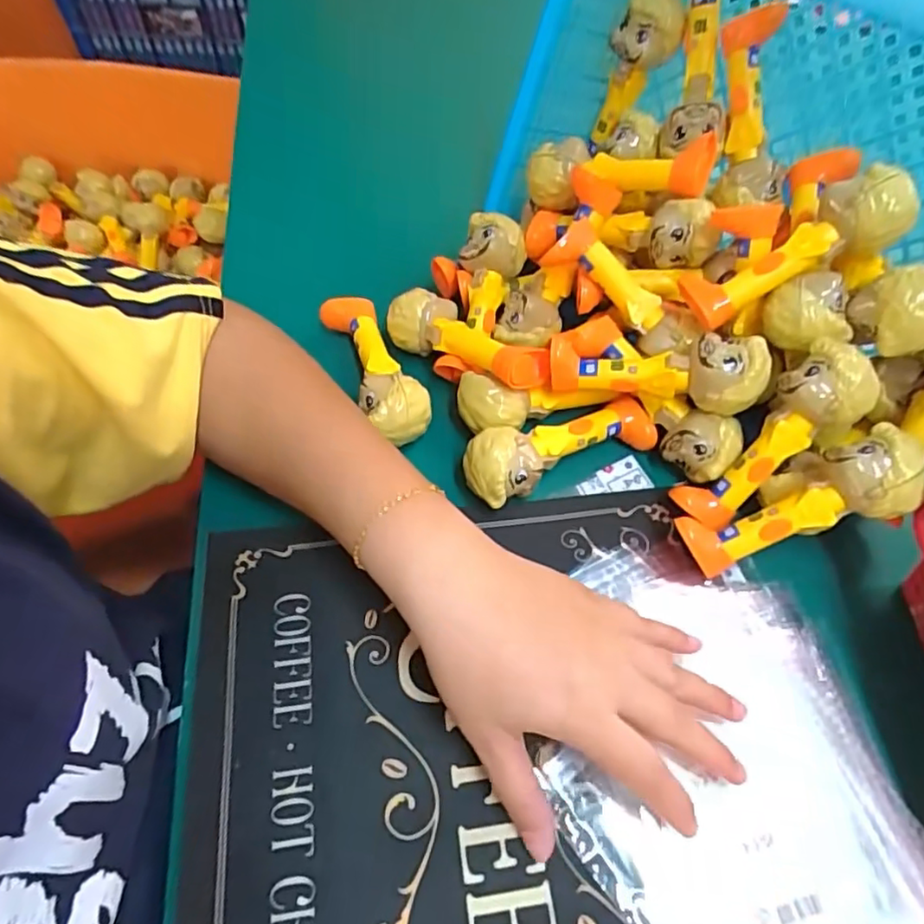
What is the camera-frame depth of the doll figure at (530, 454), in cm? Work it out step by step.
Edge pixels: (465, 481), (645, 410)
True size parallel to the image plane ≈ 12.1 cm
Size in pixels = √((645 - 465)² + (481 - 410)²) = 193 px
Focal length ≈ 610 px
Distance = focal length · true size / size in pixels = 610 · 12.1 / 193 = 38.2 cm
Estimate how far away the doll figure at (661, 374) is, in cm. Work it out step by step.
Edge pixels: (549, 351), (771, 376)
True size parallel to the image plane ≈ 13.3 cm
Size in pixels = √((771 - 549)² + (376 - 351)²) = 223 px
Distance = focal length · true size / size in pixels = 610 · 13.3 / 223 = 36.4 cm
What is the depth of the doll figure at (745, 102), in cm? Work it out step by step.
Edge pixels: (757, 6), (747, 203)
True size parallel to the image plane ≈ 12.3 cm
Size in pixels = √((757 - 747)² + (203 - 6)²) = 197 px
Distance = focal length · true size / size in pixels = 610 · 12.3 / 197 = 38.1 cm
